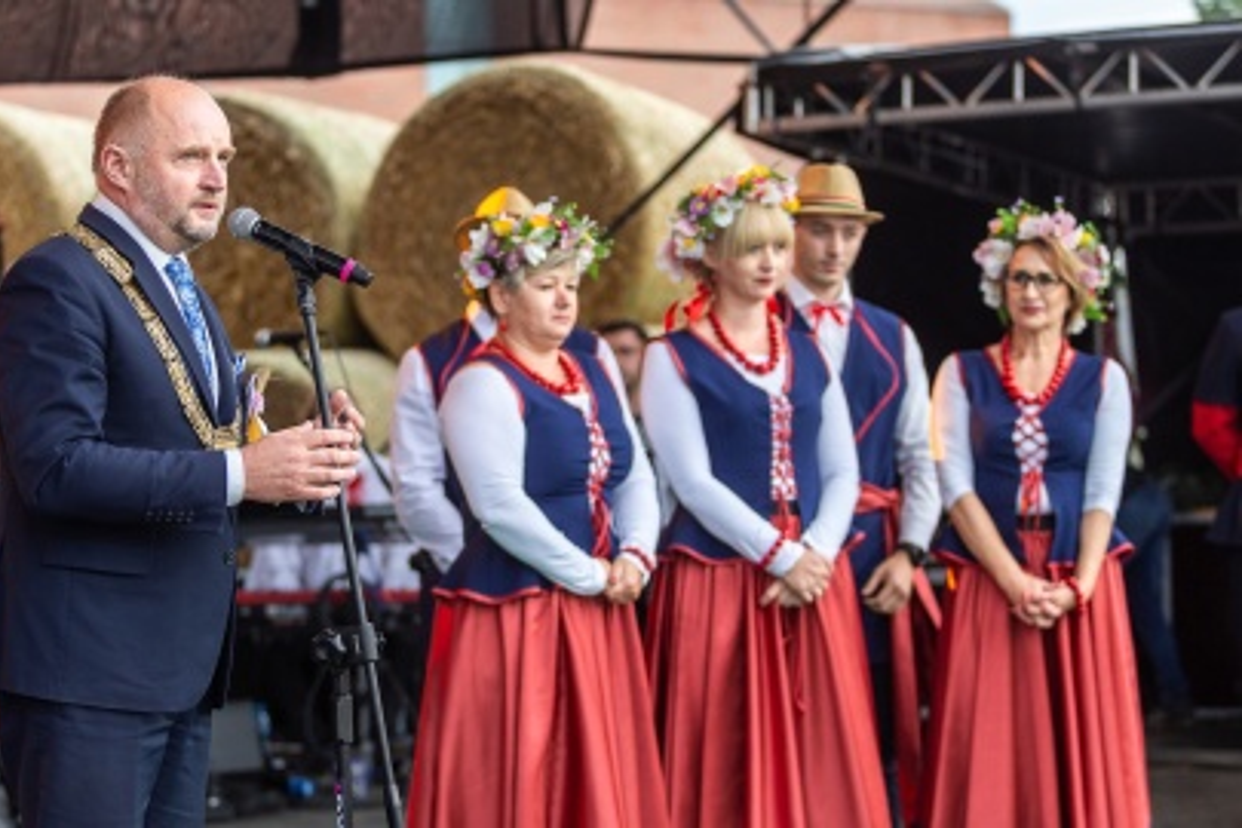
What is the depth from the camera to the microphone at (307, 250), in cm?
671.1
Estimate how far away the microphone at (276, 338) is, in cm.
1248.6
